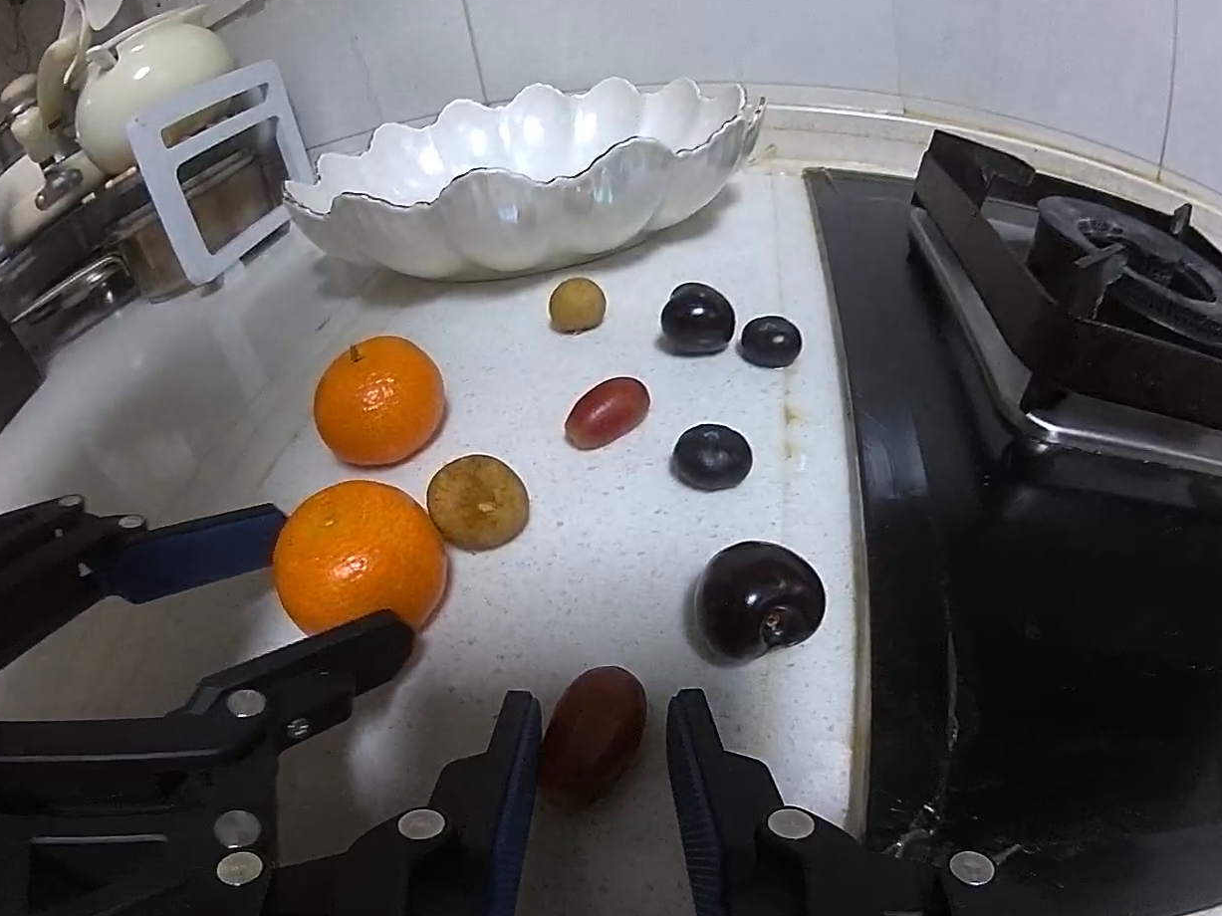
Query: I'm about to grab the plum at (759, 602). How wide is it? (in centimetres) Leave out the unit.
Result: 2.9
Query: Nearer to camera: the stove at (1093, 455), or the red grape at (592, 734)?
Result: red grape
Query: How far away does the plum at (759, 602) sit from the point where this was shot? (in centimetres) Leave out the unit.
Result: 12.6
